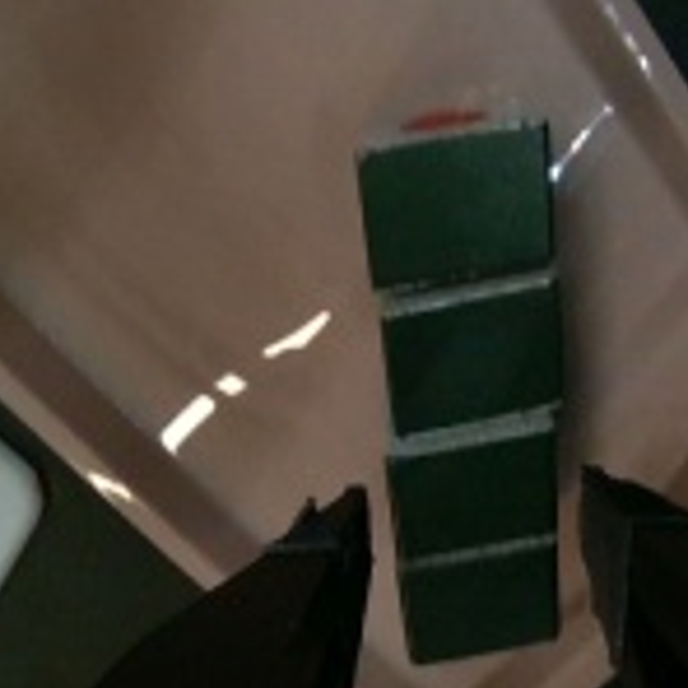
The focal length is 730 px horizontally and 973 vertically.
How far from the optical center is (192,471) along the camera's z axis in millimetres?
208

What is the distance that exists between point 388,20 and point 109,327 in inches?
3.64

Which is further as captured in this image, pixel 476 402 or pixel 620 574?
pixel 476 402

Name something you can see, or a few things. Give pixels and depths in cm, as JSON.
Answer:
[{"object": "pink tray", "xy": [123, 160], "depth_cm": 18.9}]

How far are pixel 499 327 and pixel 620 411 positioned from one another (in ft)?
0.183

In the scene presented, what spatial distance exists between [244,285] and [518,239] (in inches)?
2.90

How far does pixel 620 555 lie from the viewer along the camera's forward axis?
117 mm

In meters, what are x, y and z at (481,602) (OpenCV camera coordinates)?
(0.034, 0.048, 0.176)

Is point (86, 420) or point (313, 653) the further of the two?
point (86, 420)

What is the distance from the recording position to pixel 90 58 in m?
0.183

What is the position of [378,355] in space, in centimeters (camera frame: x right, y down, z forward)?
(1.0, 0.3, 19.6)

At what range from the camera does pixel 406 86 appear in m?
0.178

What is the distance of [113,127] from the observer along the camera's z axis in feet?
0.612

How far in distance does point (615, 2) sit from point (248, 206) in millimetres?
95

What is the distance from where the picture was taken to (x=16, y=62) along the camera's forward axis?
0.606 ft

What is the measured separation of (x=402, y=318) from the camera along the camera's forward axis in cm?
16.2

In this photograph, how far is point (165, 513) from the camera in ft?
0.676

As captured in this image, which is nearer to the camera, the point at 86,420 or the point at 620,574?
the point at 620,574
